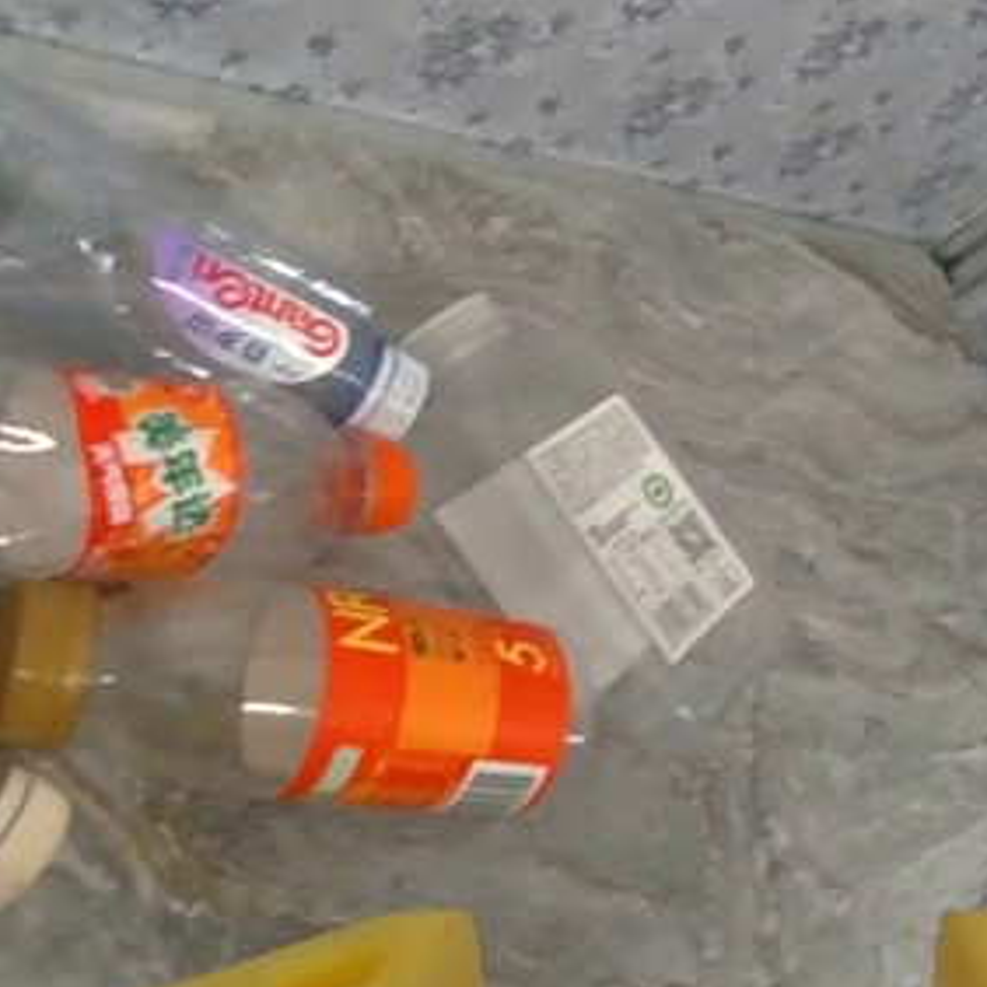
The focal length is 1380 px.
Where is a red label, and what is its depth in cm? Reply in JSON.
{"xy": [159, 442], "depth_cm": 34.7}
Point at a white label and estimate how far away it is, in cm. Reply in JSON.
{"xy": [649, 530], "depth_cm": 47.3}
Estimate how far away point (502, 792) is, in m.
0.388
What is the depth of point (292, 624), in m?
0.355
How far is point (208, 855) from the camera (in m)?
0.369
